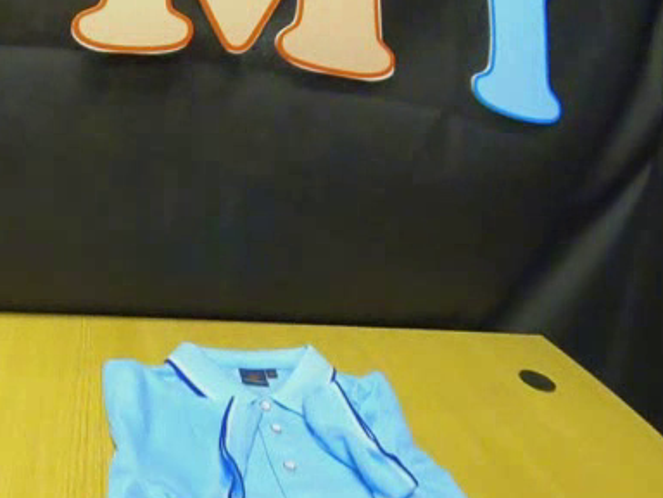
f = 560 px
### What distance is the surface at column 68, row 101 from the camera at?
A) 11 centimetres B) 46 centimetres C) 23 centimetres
B) 46 centimetres

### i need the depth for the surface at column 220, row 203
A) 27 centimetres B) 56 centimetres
B) 56 centimetres

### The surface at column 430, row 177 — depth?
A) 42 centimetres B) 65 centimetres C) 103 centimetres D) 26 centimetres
B) 65 centimetres

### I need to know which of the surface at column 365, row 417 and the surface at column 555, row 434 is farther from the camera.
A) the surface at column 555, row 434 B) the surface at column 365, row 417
A) the surface at column 555, row 434

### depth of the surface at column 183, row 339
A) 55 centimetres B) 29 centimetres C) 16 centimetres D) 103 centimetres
A) 55 centimetres

